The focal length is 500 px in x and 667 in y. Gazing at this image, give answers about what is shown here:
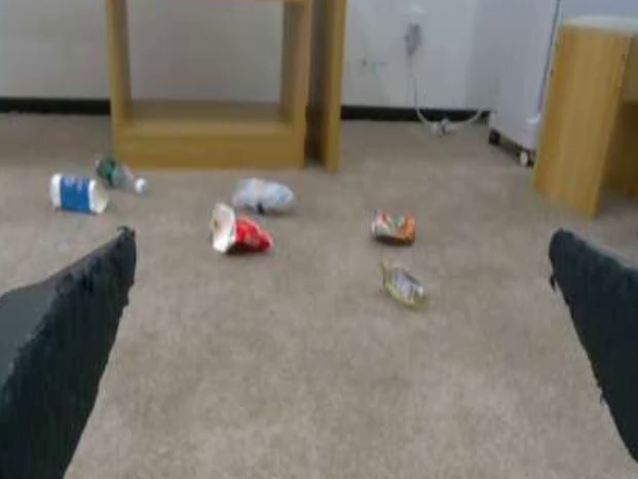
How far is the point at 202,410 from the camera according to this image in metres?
0.68

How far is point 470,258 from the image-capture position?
1.15 metres

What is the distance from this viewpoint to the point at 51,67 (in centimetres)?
185.9

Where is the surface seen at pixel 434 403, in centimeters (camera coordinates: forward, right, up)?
(73.4, 17.2, -18.5)

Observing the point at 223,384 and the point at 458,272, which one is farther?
the point at 458,272

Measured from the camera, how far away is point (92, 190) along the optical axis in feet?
3.80

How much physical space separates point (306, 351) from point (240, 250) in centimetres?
33.8

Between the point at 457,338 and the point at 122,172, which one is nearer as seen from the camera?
the point at 457,338

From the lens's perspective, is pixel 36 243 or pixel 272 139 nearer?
pixel 36 243

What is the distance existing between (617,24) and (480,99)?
90.6cm

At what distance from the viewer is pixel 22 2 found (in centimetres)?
178.4

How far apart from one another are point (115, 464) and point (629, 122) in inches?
65.54

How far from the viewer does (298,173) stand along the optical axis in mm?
1541

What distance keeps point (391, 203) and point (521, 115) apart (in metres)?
0.75

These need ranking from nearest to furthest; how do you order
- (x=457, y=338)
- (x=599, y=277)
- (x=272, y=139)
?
(x=599, y=277), (x=457, y=338), (x=272, y=139)

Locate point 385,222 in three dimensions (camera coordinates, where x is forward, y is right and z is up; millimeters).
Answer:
(1166, 157, 30)

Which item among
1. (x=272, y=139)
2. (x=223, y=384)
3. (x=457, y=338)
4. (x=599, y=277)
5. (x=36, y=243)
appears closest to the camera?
(x=599, y=277)

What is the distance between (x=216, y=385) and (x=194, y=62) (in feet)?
4.83

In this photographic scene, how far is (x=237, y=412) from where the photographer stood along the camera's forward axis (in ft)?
2.25

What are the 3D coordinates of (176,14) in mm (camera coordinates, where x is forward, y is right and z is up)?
(1910, -565, 663)

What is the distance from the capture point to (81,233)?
108.7 cm

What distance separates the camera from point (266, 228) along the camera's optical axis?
1.19 metres

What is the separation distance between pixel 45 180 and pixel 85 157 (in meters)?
0.20
